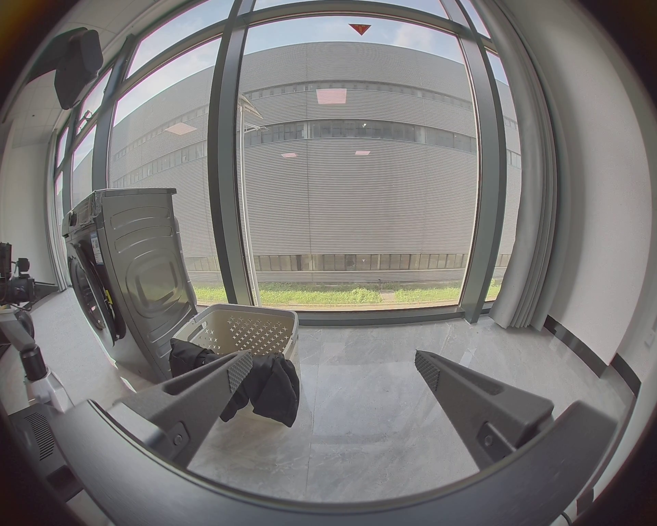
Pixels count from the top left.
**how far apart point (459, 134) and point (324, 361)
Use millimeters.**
Point (459, 134) and point (324, 361) are 1439 mm apart.

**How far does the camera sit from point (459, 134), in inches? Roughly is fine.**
Point (459, 134) lies at roughly 29 in from the camera.

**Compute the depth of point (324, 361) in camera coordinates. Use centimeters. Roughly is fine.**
Point (324, 361) has a depth from the camera of 78 cm.

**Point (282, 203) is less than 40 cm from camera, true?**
No

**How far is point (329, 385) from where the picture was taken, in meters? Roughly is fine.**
From the viewpoint of this photo, point (329, 385) is 0.65 m away.

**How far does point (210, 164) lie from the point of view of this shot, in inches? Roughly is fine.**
From the lens, point (210, 164) is about 27 in away.

